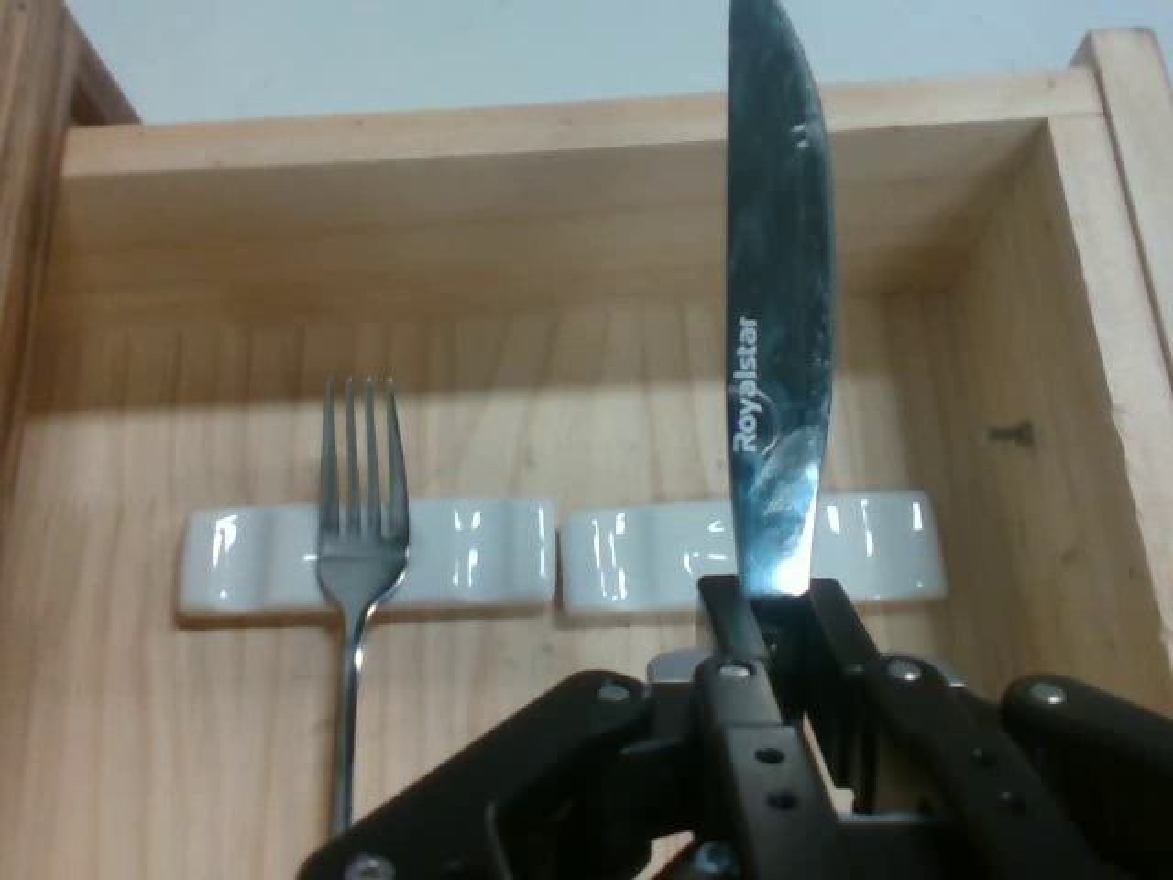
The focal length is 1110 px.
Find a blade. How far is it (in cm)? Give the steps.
Location: (772, 329)
Edge pixels: (726, 297), (833, 297)
Size in the image = 833 - 726 = 107 px
Actual size ≈ 1.7 cm
Depth = focal length × actual size / size in the image = 1110 × 1.7 / 107 = 17.6 cm
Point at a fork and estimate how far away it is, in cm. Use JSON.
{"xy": [361, 550], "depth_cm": 34.1}
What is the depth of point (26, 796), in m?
0.332
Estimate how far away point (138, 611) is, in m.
0.351
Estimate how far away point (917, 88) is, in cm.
30.4
